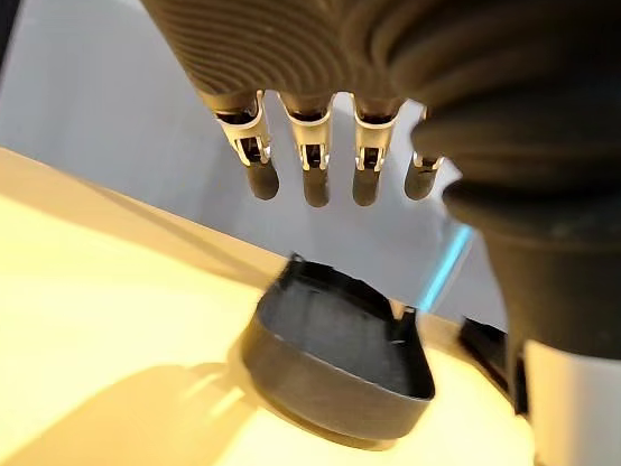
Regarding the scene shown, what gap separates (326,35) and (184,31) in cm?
2.9

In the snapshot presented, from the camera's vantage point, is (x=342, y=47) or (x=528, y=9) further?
(x=342, y=47)

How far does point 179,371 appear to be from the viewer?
184 mm

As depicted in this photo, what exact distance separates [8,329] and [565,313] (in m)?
0.22

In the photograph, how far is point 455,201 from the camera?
0.200 ft

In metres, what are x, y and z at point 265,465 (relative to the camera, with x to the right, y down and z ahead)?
(-0.020, 0.102, 0.145)

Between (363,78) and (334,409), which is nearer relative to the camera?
(363,78)

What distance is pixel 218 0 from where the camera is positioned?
6.4 cm

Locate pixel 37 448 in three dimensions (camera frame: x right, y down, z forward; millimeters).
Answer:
(-94, 74, 119)

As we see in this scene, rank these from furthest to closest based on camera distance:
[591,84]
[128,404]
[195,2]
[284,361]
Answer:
1. [284,361]
2. [128,404]
3. [195,2]
4. [591,84]

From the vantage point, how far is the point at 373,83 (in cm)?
8.0

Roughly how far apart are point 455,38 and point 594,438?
6.4 cm

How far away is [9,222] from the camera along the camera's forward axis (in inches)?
10.75

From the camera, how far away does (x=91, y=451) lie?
0.12 m

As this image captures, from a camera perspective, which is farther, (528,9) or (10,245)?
(10,245)

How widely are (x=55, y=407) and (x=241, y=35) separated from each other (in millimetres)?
153

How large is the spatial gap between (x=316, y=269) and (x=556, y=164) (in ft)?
1.10

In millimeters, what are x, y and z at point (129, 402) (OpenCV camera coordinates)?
(-79, 75, 152)

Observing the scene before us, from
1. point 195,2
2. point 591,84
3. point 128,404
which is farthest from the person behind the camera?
point 128,404

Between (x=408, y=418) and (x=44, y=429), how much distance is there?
0.17 meters

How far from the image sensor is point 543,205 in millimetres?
44

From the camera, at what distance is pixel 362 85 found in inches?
3.19

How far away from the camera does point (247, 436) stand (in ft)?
0.52
